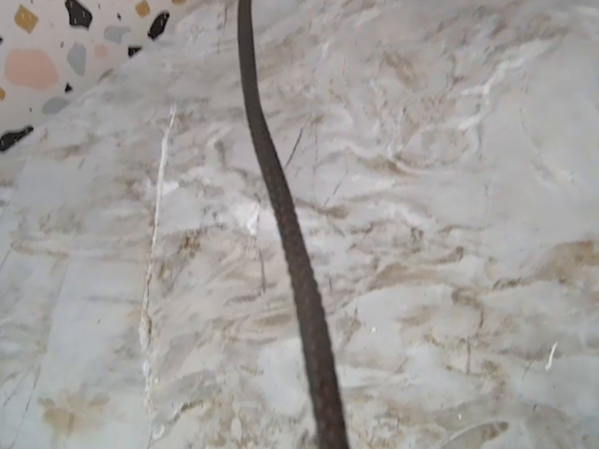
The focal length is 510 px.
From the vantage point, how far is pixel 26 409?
39.2cm

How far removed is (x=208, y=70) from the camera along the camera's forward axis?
62.6cm

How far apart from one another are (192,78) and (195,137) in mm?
114

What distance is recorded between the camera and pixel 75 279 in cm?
46.3

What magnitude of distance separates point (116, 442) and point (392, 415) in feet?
0.59

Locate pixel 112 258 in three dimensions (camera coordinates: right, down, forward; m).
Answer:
(-0.159, 0.027, 0.465)

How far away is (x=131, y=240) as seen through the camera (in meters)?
0.47

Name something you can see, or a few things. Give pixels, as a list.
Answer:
- cable [291, 242]

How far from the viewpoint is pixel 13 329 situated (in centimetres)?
44.8

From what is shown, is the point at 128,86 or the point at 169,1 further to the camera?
the point at 169,1

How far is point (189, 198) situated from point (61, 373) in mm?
168

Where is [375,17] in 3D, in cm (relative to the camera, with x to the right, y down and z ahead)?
(9.2, -23.1, 59.6)

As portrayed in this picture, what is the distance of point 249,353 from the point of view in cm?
36.3

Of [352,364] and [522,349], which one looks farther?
[352,364]

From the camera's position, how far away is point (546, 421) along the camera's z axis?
0.901 feet

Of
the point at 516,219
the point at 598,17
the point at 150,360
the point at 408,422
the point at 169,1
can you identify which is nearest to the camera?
the point at 408,422

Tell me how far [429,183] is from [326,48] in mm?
246

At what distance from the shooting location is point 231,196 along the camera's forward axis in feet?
1.54
